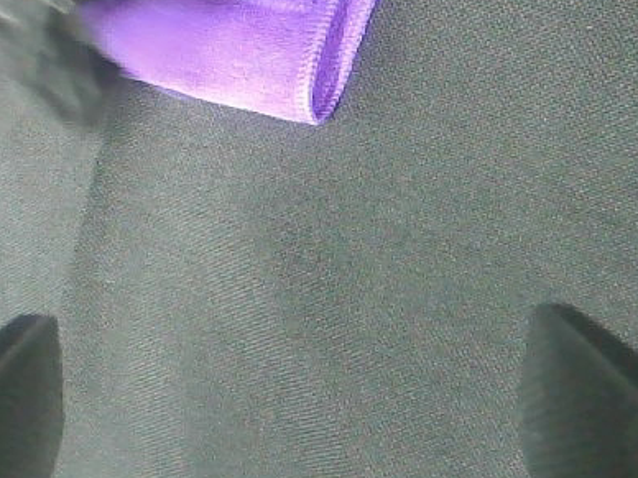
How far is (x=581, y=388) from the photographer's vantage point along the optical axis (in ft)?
0.337

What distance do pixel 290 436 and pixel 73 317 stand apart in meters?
0.116

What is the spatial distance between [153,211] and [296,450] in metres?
0.121

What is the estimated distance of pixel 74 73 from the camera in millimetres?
362

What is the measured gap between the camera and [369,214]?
33.1 centimetres

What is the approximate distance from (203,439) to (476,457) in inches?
4.77

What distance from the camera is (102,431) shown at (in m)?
0.398

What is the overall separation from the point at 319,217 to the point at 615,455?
24.7cm

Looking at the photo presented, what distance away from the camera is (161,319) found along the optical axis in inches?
14.74

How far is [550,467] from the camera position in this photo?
0.380 ft

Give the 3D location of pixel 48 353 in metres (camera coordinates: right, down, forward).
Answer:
(-0.037, 0.016, 0.115)

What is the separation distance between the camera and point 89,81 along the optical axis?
36.0cm

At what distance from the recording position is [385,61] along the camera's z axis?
315 mm

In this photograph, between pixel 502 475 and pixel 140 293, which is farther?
pixel 140 293

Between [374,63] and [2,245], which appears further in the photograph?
[2,245]

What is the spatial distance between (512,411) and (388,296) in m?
0.063

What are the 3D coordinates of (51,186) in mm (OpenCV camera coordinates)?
(-124, -24, 379)

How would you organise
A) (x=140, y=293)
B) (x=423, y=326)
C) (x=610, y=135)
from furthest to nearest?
(x=140, y=293) → (x=423, y=326) → (x=610, y=135)

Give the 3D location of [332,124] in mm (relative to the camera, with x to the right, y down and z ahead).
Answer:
(6, -46, 327)

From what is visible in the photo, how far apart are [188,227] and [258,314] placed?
0.160ft

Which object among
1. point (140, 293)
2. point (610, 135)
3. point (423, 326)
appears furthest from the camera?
point (140, 293)

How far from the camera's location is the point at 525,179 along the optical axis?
0.308 metres
